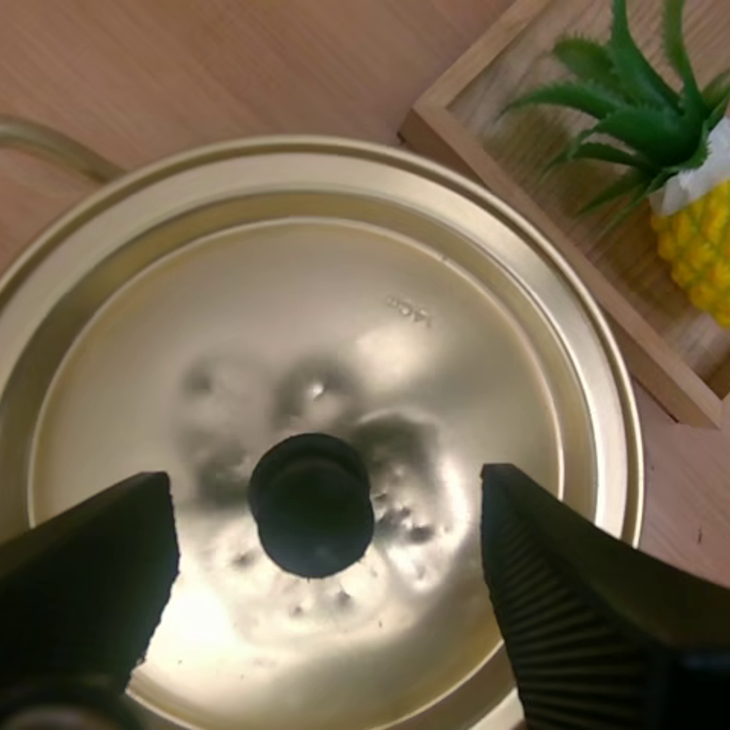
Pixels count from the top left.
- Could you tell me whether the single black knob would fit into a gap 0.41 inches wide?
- No.
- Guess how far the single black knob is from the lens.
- 4.6 inches.
